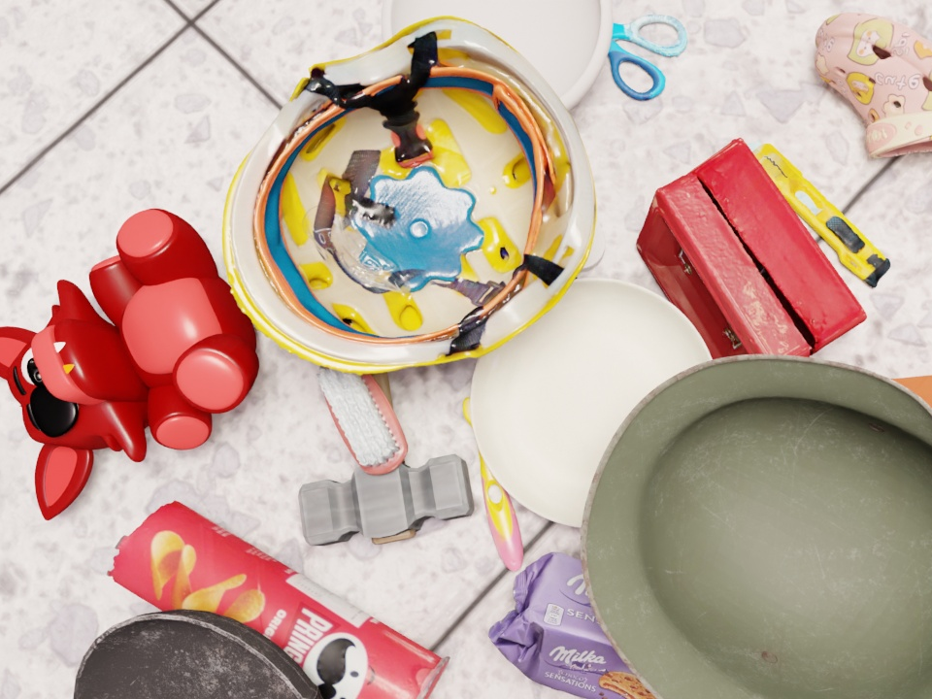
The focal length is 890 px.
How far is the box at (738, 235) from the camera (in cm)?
64.5
